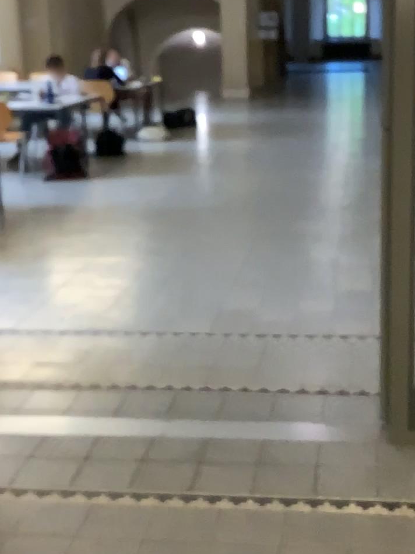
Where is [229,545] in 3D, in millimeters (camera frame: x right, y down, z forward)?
(67, 777, 2745)

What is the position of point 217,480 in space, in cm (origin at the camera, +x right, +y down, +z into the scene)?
(3, 67, 314)

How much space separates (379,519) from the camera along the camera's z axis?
9.36ft

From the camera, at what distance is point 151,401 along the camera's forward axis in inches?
150

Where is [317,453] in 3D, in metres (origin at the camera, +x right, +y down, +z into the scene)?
(0.39, 0.62, 3.30)

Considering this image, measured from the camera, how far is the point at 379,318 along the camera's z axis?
132 inches

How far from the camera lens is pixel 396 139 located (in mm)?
3134

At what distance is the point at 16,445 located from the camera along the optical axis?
3.45 metres

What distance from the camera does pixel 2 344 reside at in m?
4.46

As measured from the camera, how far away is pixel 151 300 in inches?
197

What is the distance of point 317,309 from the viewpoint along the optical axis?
480cm

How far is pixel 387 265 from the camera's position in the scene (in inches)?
128
